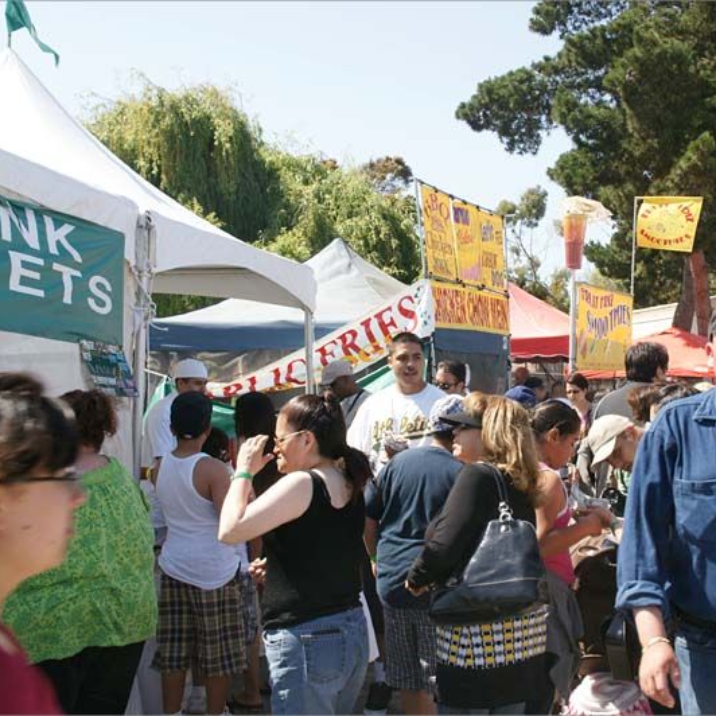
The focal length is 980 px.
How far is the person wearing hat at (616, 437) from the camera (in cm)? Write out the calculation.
Endpoints: (585, 440), (638, 439)
Real size: about 26.9 cm
Size in the image = sqrt((638 - 585)^2 + (440 - 439)^2) = 53 px
Depth = focal length * real size / size in the image = 980 * 26.9 / 53 = 497.4 cm
